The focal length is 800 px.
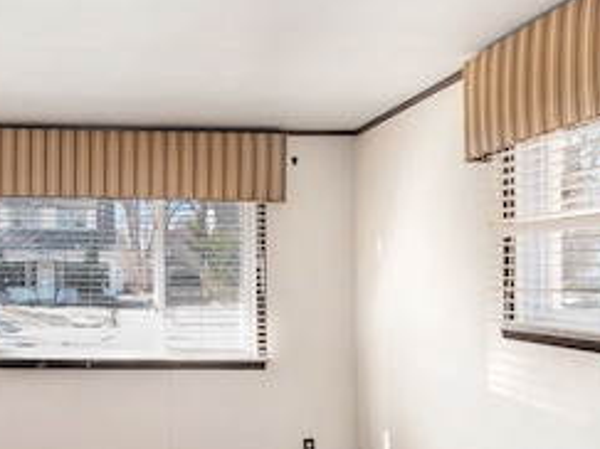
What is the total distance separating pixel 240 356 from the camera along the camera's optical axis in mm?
5244

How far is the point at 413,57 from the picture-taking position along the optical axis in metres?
3.81

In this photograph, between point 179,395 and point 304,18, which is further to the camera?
point 179,395

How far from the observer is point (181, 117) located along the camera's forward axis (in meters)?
4.83

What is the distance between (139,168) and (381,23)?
87.9 inches

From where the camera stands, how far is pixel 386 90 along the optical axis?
4416 mm

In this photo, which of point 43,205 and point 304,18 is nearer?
point 304,18

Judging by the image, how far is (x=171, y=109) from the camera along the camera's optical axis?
15.2 feet

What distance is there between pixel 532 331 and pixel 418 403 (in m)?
1.32

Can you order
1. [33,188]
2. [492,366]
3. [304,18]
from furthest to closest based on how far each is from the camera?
1. [33,188]
2. [492,366]
3. [304,18]

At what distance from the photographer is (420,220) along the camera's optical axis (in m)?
4.50

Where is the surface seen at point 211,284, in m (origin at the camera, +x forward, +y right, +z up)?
(5.27, -0.61, -0.41)

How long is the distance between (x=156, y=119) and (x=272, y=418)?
6.82ft

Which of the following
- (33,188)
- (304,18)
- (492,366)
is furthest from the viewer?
(33,188)

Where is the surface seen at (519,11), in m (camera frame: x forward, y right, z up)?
(3.21, 0.79, 0.79)

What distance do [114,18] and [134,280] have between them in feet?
7.97

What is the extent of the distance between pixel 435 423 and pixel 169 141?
233 centimetres

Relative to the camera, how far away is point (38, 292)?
196 inches

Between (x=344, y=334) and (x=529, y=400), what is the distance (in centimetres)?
211

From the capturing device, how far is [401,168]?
477 centimetres

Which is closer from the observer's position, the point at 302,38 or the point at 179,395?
the point at 302,38

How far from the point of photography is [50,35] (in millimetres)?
3196

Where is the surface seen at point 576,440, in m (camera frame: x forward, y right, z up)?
(3.09, 0.98, -0.79)
